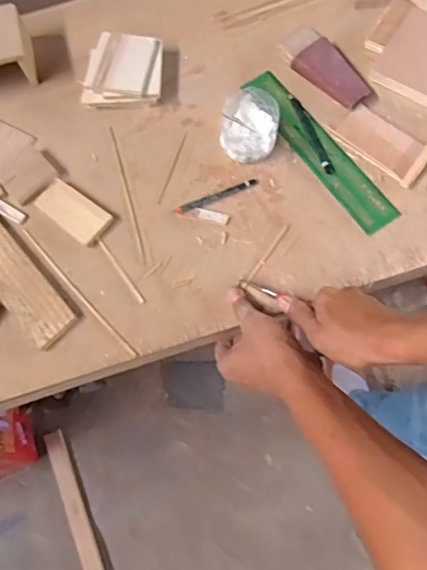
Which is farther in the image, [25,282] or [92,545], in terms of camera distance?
[92,545]

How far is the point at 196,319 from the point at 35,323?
6.86 inches

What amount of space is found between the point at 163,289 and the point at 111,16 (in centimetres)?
40.1

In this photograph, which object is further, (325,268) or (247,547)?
(247,547)

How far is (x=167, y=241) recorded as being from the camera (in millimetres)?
586

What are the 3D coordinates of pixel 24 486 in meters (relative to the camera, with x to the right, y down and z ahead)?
(-0.440, 0.466, 1.209)

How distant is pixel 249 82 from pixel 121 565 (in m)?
1.089

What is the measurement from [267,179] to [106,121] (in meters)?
0.222

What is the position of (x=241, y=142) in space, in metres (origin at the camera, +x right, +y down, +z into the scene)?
(0.034, -0.170, 0.599)

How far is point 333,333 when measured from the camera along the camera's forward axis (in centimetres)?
47.7

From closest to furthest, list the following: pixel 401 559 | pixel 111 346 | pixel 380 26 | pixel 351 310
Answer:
pixel 401 559 → pixel 351 310 → pixel 111 346 → pixel 380 26

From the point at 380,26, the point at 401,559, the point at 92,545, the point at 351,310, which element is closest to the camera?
the point at 401,559

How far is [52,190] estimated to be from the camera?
0.596 meters

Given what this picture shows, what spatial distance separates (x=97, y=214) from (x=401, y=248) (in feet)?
1.141

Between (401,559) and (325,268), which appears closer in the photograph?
(401,559)

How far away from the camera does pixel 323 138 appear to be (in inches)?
24.10

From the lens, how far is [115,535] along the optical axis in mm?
1219

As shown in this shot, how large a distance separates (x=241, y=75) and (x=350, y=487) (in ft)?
1.659

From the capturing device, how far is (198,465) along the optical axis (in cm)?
126.2

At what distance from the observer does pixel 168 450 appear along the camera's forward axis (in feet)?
4.166

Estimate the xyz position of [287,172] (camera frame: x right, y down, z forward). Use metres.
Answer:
(0.089, -0.136, 0.607)

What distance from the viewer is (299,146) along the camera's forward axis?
2.007 ft

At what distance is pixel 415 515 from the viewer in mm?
328
